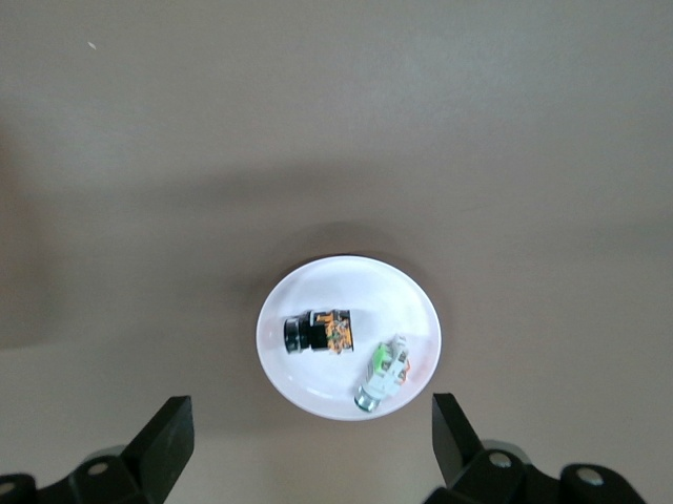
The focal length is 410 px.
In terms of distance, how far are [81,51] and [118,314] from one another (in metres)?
0.25

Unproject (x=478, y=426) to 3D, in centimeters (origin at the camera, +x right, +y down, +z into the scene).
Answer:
(15.6, 19.3, 44.9)

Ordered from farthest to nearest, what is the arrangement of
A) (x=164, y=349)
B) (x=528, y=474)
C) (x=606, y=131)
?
(x=164, y=349) → (x=606, y=131) → (x=528, y=474)

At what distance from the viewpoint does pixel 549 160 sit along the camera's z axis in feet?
1.19

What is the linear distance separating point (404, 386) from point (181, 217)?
0.915 feet

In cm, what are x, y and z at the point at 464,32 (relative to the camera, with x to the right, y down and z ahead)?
(10.4, -18.4, 33.5)

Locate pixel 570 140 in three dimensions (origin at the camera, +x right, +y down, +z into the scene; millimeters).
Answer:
(205, -100, 356)

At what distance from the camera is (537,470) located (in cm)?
10.5

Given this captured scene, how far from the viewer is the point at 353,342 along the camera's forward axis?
1.377ft

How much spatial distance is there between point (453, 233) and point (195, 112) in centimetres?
26.2

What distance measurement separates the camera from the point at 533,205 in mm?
375

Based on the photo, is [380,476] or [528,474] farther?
[380,476]

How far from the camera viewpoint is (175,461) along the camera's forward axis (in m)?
0.13

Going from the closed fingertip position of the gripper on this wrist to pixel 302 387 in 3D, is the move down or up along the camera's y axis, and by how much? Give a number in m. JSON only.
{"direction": "down", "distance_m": 0.084}

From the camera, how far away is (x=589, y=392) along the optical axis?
42.9 centimetres

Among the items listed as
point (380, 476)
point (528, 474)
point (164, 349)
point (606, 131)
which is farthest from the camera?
point (380, 476)

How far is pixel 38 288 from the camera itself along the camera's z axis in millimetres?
422

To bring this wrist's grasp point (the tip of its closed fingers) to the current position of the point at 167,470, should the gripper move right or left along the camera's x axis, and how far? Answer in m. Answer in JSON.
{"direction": "left", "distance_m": 0.043}

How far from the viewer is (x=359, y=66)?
34.6 cm

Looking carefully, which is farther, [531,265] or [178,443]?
[531,265]

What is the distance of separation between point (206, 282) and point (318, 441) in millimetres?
222

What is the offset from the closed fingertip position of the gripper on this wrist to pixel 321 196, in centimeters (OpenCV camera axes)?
(-0.6, -11.3, 21.8)

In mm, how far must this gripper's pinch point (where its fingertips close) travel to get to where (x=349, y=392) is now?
286

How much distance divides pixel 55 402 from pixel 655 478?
69.0 cm

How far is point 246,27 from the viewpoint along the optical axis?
1.119 ft

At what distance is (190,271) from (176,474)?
0.30 meters

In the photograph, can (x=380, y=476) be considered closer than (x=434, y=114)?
No
